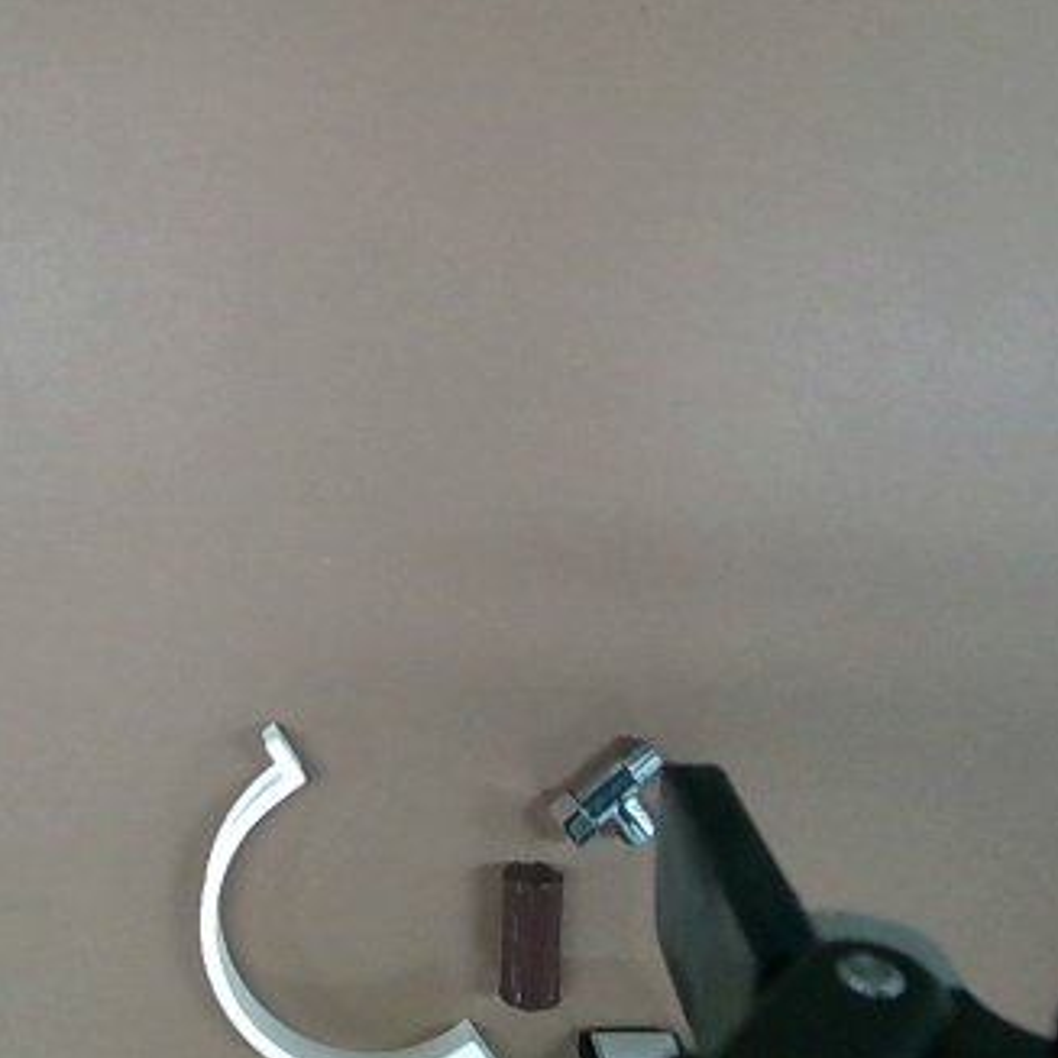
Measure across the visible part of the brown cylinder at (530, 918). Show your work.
Physical size ≈ 6.6 cm
Opposite edges: (527, 1008), (533, 862)
Size in pixels = sqrt((533 - 527)^2 + (1008 - 862)^2) = 146 px
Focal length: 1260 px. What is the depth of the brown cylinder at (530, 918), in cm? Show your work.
Depth = focal length * physical size / size in pixels = 1260 * 6.6 / 146 = 57.0 cm
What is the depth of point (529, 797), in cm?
61.9
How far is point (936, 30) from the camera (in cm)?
64.7
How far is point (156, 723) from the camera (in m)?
0.609
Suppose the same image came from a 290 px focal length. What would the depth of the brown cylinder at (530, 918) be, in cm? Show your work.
Depth = focal length * physical size / size in pixels = 290 * 6.6 / 146 = 13.1 cm
